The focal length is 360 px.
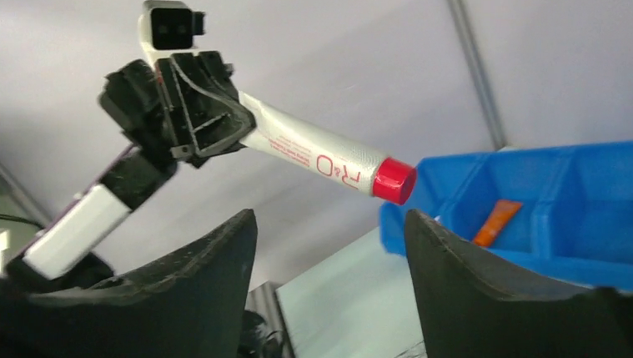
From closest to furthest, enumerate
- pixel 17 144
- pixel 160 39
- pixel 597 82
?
pixel 160 39 < pixel 597 82 < pixel 17 144

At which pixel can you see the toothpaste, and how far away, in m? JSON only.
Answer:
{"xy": [320, 158], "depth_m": 0.243}

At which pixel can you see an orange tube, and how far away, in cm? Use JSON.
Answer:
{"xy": [498, 221], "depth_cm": 66.8}

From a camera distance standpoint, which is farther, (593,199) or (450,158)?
(450,158)

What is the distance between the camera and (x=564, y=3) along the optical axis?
2.031 ft

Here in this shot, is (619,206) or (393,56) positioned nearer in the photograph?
(619,206)

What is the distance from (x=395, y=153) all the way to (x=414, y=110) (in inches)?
4.60

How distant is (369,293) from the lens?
2.294ft

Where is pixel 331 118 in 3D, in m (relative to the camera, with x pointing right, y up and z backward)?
(0.036, 0.142, -0.847)

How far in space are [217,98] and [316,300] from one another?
0.56 metres

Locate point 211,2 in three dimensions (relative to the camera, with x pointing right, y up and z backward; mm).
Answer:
(-211, 354, -721)

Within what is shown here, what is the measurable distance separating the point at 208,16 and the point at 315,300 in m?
0.62

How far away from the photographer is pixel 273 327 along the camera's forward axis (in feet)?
2.44

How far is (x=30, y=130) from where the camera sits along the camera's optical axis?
0.70 m

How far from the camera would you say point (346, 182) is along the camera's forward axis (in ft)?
0.77

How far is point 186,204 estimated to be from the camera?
81.0 cm

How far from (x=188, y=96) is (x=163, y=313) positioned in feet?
0.96

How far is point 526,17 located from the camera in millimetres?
704

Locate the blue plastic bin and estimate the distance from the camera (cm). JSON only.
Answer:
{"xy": [608, 173], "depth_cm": 59.3}

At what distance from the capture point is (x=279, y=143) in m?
0.27
